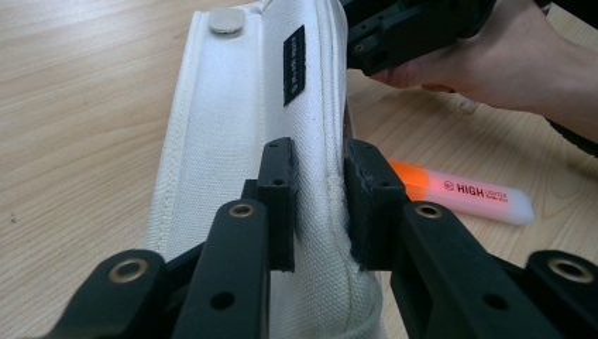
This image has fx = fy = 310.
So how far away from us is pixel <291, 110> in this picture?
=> Around 0.134 m.
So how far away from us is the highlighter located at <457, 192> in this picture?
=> Around 0.201 m.
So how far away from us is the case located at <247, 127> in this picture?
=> Around 0.187 m.
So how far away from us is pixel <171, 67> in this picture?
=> Around 0.222 m.
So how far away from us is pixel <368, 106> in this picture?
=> Around 0.244 m.
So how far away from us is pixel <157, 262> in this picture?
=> Around 0.060 m.
